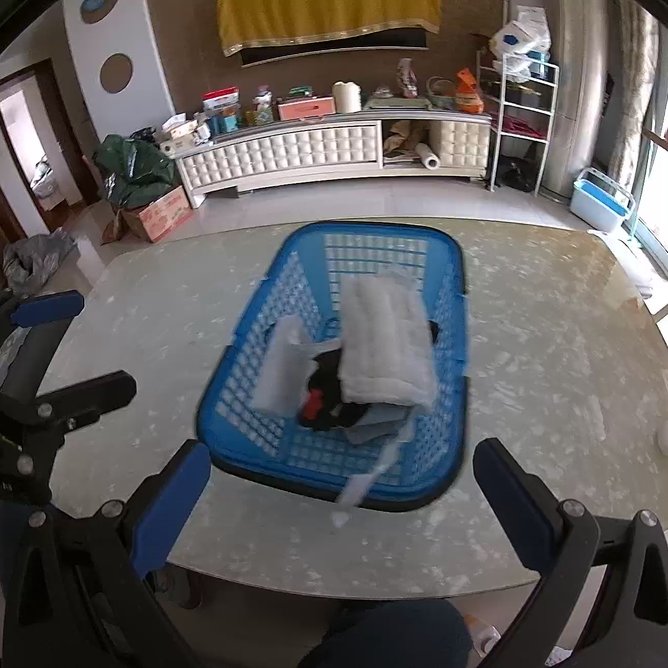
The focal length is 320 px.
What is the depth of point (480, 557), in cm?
21.8
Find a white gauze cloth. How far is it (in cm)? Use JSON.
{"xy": [387, 365], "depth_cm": 22.0}
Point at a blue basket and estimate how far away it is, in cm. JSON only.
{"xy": [256, 446], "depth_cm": 25.3}
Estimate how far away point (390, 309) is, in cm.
25.9
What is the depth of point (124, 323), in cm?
44.4
